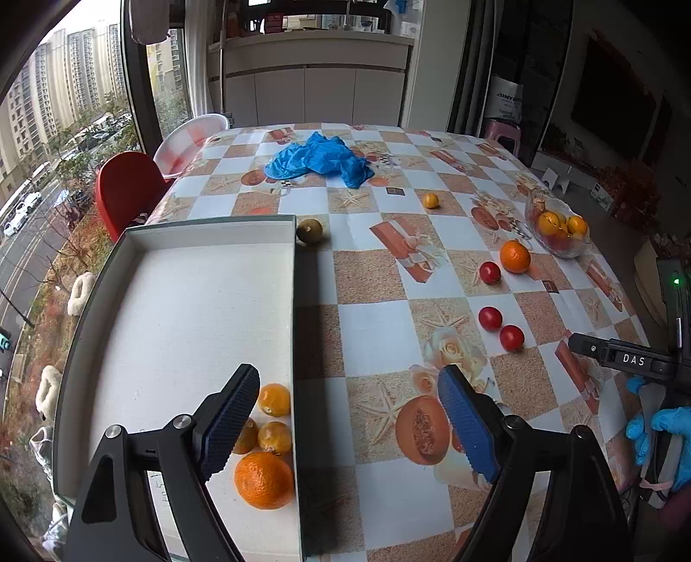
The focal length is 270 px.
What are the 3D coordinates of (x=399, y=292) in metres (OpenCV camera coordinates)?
(0.047, -0.003, 0.242)

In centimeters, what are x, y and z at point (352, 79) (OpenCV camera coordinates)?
(2.3, -121.9, 114.3)

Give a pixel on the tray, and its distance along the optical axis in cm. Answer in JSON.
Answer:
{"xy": [203, 236], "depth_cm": 24.9}

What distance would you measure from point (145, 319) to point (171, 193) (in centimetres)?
23.5

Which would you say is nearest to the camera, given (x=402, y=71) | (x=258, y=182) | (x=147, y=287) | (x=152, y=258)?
(x=147, y=287)

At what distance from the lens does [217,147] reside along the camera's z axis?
1.421 feet

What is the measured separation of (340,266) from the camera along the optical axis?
0.846 ft

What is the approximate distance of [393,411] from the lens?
178 millimetres

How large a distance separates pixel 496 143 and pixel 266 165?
61.6 centimetres

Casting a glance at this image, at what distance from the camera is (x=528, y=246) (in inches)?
12.08

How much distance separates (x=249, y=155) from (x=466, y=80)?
1.444 meters

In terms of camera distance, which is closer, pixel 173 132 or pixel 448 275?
pixel 448 275

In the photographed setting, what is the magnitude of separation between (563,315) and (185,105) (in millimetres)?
1910

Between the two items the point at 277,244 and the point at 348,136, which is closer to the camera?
the point at 277,244

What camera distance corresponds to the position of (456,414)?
0.298 feet

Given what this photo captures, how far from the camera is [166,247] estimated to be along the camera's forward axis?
0.819 ft

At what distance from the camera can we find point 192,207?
0.307 m

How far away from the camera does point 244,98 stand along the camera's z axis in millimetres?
1136
